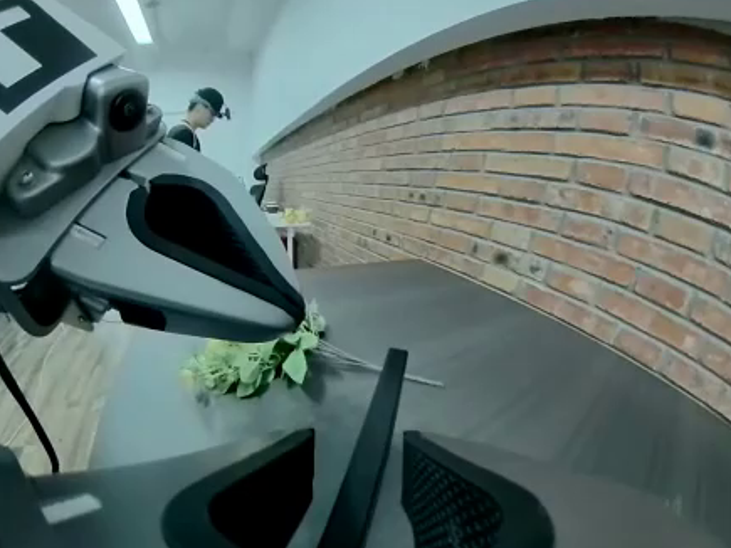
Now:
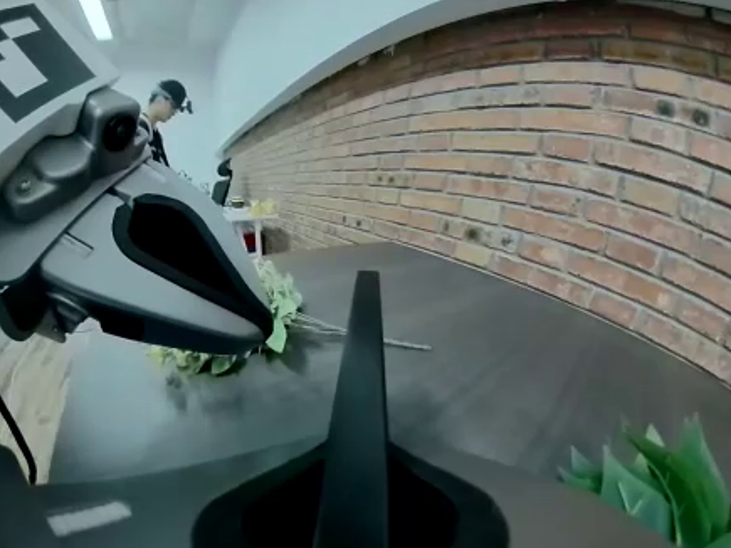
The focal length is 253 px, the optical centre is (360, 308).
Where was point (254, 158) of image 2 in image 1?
[289, 165]
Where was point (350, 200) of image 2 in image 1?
[381, 214]
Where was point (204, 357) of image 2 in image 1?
[230, 379]
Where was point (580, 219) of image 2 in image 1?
[611, 252]
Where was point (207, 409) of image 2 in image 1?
[231, 429]
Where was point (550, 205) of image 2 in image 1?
[581, 236]
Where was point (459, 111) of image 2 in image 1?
[492, 132]
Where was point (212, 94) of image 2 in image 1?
[250, 102]
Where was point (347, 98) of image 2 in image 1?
[381, 111]
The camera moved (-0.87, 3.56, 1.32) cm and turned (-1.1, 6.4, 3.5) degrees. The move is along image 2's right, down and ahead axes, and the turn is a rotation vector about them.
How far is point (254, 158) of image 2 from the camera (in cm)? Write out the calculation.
Match in image 1: (289, 165)
Lens distortion: too large to triangulate
Depth by eye ~ 199.0 cm
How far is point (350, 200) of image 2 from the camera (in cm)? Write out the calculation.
Match in image 1: (381, 214)
Lens distortion: small
Without the rotation = (381, 214) rotated by (1.1, -6.4, -3.5) degrees = (347, 208)
Shift in y = 208 - 200 = 8 px, too small to triangulate
Depth by eye ~ 102.8 cm
